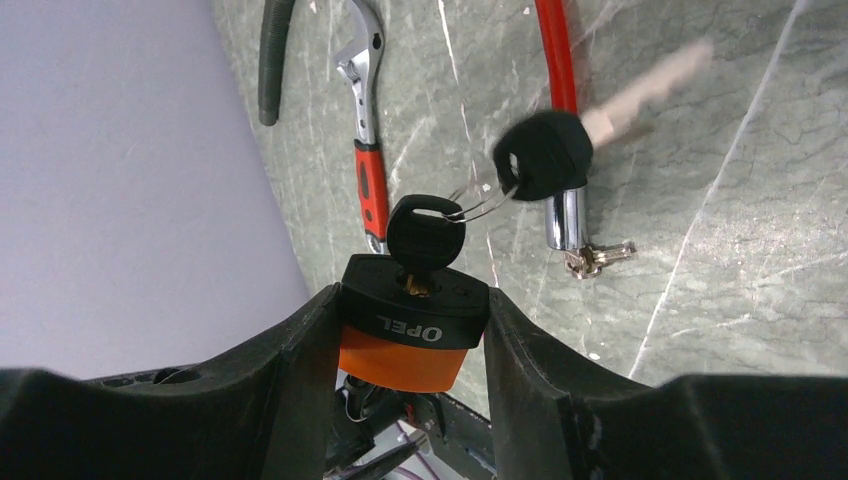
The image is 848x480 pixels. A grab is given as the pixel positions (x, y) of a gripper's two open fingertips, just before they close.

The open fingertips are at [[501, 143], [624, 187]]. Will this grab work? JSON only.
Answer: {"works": true}

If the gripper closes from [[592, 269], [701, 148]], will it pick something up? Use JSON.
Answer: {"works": false, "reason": "misses"}

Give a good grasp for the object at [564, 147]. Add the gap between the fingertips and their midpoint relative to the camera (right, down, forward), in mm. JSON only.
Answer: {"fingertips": [[528, 212], [602, 81]], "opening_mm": 90, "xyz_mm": [69, -44, 234]}

